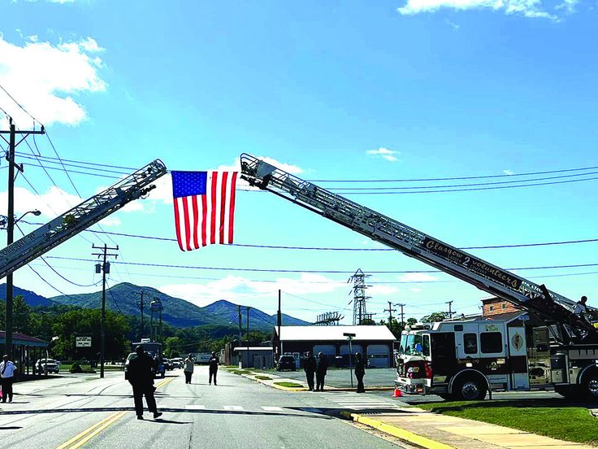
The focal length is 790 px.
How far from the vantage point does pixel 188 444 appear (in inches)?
563

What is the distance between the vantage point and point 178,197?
29.9 meters

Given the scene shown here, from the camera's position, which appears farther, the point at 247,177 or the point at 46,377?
the point at 46,377

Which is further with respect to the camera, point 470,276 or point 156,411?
point 470,276

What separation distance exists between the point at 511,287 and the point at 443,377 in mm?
4216

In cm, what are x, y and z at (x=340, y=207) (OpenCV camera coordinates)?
(148, -59, 2843)

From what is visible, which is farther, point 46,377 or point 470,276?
point 46,377

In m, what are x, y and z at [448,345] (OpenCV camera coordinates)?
(4.91, 3.96, 26.45)

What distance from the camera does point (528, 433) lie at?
1629 centimetres

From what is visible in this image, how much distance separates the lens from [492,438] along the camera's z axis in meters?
15.5

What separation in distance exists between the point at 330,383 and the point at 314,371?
22.9 ft

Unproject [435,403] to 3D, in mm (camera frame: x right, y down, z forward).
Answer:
(4314, 5672, 25601)

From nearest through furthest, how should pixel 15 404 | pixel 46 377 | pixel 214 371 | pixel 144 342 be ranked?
pixel 15 404
pixel 214 371
pixel 46 377
pixel 144 342

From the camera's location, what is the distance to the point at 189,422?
19013mm

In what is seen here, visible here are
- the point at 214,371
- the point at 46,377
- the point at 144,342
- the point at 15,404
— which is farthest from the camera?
the point at 144,342

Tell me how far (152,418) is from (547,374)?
44.5 ft

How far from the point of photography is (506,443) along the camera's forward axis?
14.7 meters

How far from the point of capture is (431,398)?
28758mm

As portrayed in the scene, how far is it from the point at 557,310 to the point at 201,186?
13378mm

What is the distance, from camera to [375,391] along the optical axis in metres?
35.5

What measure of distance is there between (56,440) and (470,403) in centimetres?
1328

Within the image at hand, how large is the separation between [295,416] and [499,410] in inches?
212

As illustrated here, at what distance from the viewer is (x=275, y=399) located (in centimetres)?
2997
